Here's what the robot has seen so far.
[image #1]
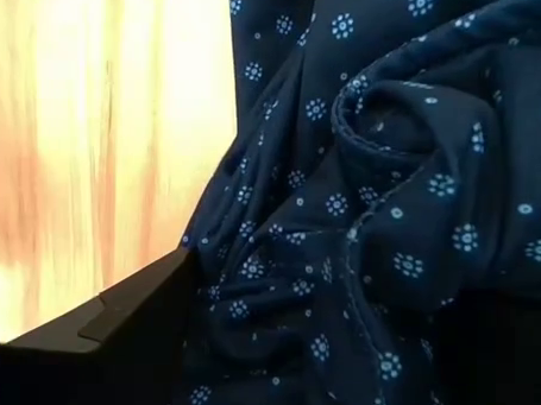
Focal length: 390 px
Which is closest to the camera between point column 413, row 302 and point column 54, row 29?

point column 413, row 302

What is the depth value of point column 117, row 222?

10 cm

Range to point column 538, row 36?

7 cm

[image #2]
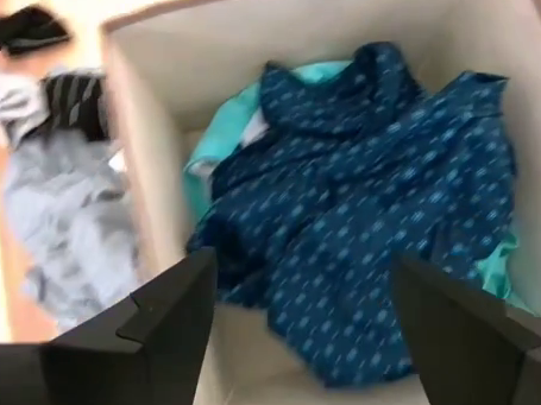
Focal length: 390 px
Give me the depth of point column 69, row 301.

37 cm

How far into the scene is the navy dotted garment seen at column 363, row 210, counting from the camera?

24 cm

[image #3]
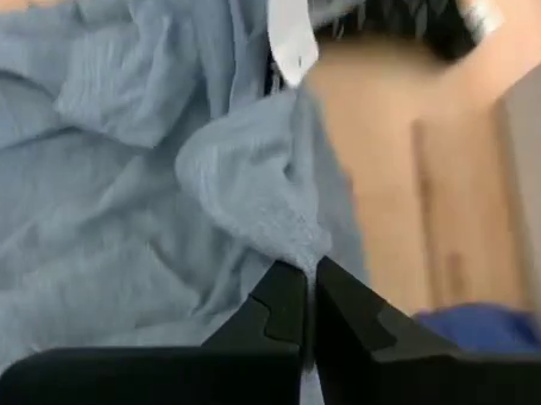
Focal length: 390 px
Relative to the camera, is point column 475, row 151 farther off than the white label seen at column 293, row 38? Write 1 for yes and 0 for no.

1

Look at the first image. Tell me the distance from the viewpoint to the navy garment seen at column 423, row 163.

7 cm

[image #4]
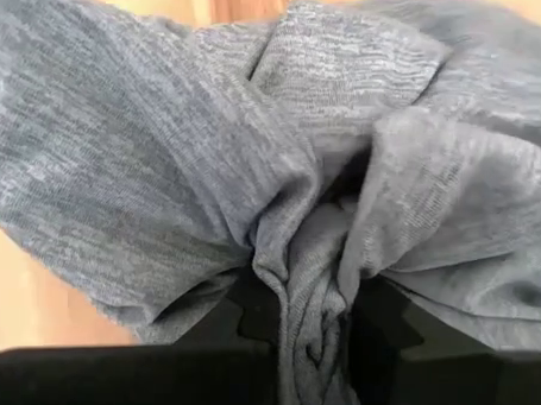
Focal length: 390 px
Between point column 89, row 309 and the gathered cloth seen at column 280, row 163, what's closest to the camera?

the gathered cloth seen at column 280, row 163

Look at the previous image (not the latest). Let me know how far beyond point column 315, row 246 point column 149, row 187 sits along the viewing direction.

13 cm

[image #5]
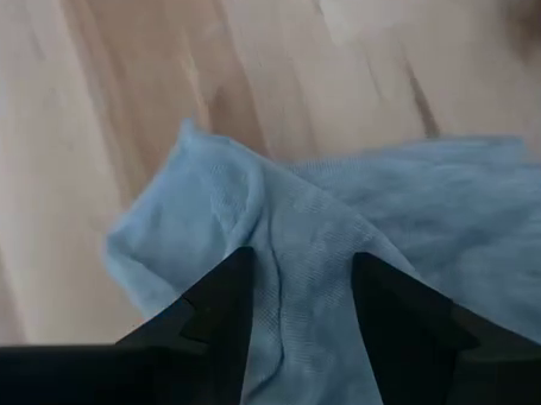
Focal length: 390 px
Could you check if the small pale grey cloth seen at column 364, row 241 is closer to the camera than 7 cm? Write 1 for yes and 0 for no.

0

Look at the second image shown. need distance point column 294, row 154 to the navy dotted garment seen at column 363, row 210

9 cm

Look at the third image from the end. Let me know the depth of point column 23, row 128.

23 cm

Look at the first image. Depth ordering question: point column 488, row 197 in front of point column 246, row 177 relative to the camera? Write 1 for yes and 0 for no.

1

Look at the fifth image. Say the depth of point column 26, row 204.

13 cm

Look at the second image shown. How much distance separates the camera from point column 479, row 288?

24 cm

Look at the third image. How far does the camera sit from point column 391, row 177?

28 cm

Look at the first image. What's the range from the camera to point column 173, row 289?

9 cm

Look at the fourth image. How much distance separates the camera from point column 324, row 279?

8 cm

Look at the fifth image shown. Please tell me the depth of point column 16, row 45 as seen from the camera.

13 cm

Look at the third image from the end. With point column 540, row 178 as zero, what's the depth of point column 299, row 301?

-17 cm

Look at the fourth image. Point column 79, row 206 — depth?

9 cm

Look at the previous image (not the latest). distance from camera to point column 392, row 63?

9 cm

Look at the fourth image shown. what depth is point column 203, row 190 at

8 cm

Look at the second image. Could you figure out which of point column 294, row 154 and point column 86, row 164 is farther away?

point column 86, row 164

